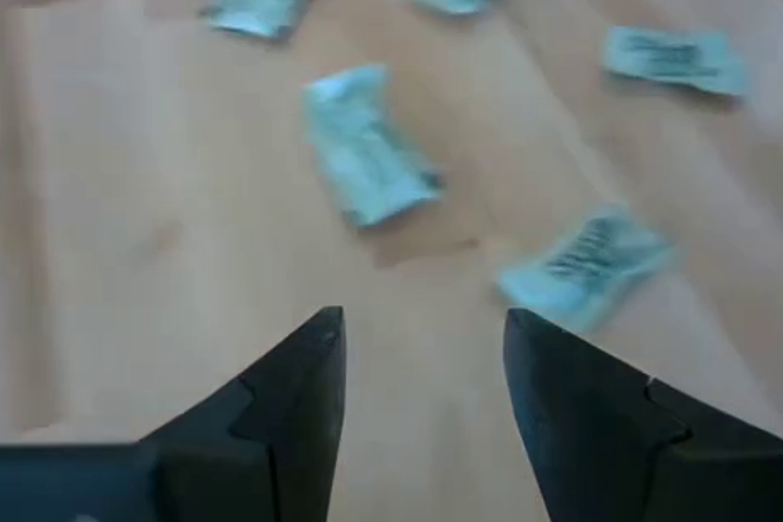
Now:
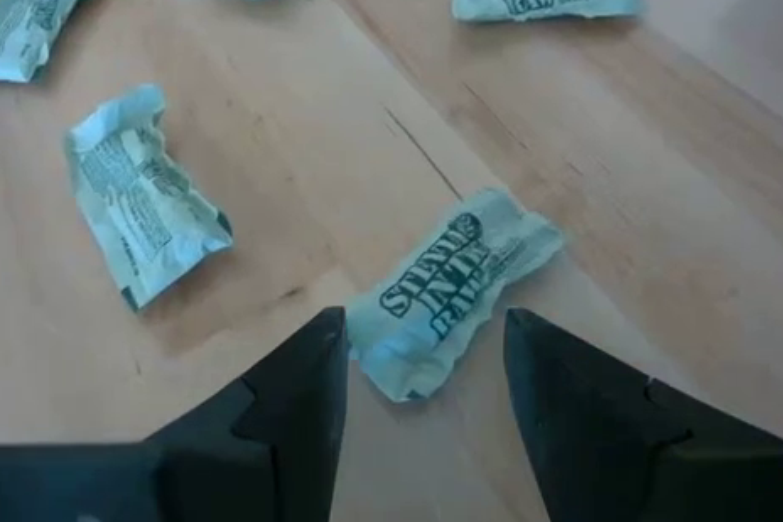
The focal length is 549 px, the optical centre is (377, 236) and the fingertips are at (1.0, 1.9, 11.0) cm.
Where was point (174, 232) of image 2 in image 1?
[394, 178]
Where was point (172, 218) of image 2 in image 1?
[393, 168]
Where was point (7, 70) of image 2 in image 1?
[256, 24]
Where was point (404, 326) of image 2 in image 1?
[561, 287]
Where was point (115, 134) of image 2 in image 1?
[348, 96]
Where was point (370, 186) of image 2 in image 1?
[533, 181]
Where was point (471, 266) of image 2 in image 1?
[611, 257]
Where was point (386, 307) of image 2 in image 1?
[548, 271]
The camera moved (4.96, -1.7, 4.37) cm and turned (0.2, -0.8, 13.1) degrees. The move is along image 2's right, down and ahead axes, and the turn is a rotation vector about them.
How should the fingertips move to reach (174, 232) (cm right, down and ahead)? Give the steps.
In image 1: (394, 178)
Lens distortion: small
With the camera's turn undone = (394, 178) rotated by (-0.2, 0.8, -13.1) degrees = (388, 177)
Shift in x = 388 − 174 = 214 px
Pixels from centre = 388 − 377 = 11 px
Depth = (focal length × move right − pixels from centre × move ahead) ÷ shift = (549 × 4.96 − 11 × 4.37) ÷ 214 = (2723.04 − 48.07) ÷ 214 = 2674.97 ÷ 214 = 12.5 cm
Right of the camera = (x − centre x) × depth ÷ focal length = (174 − 377) × 12.5 ÷ 549 = -4.6 cm
Down from the camera = (y − centre y) × depth ÷ focal length = (232 − 236) × 12.5 ÷ 549 = -0.1 cm
From the fingertips = (right, down, depth) − fingertips = (-4.6, -0.1, 12.5) − (1.0, 1.9, 11.0) = (-5.6, -2.0, 1.5) cm
If I closed now, would that point be between the fingertips? no
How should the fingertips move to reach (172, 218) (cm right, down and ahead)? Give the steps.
In image 1: (393, 168)
Lens distortion: small
With the camera's turn undone = (393, 168) rotated by (-0.2, 0.8, -13.1) degrees = (385, 167)
Shift in x = 385 − 172 = 213 px
Pixels from centre = 385 − 377 = 8 px
Depth = (focal length × move right − pixels from centre × move ahead) ÷ shift = (549 × 4.96 − 8 × 4.37) ÷ 213 = (2723.04 − 34.96) ÷ 213 = 2688.08 ÷ 213 = 12.6 cm
Right of the camera = (x − centre x) × depth ÷ focal length = (172 − 377) × 12.6 ÷ 549 = -4.7 cm
Down from the camera = (y − centre y) × depth ÷ focal length = (218 − 236) × 12.6 ÷ 549 = -0.4 cm
From the fingertips = (right, down, depth) − fingertips = (-4.7, -0.4, 12.6) − (1.0, 1.9, 11.0) = (-5.7, -2.3, 1.6) cm
If I closed now, would that point be between the fingertips? no
